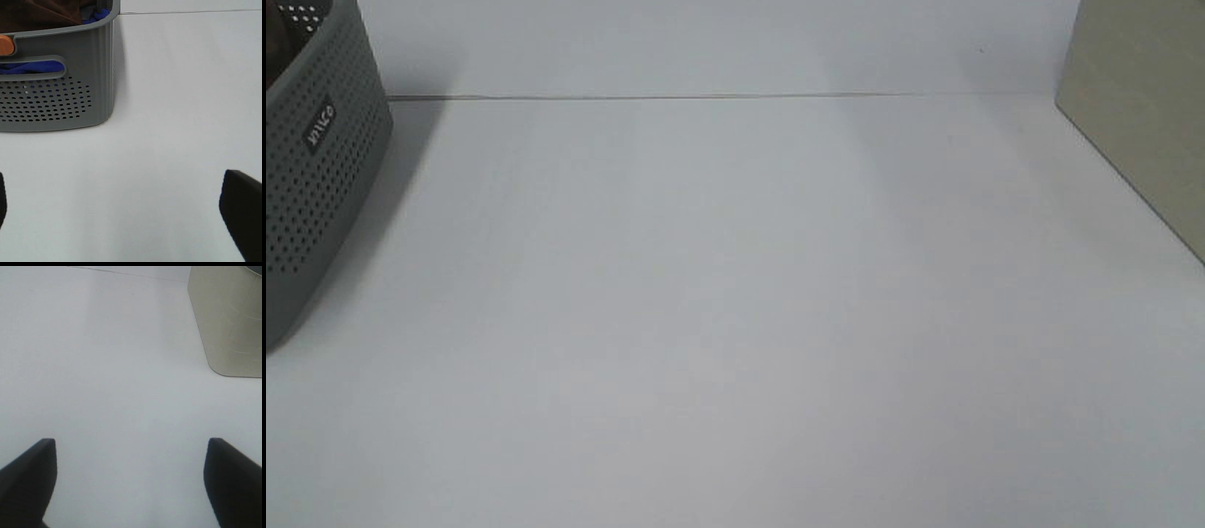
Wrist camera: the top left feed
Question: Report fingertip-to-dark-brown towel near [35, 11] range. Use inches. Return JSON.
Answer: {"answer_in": 14.9}

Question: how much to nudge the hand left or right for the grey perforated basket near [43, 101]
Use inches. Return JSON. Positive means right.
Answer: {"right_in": -3.8}

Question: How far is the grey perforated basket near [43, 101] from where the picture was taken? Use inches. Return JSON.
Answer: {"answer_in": 15.0}

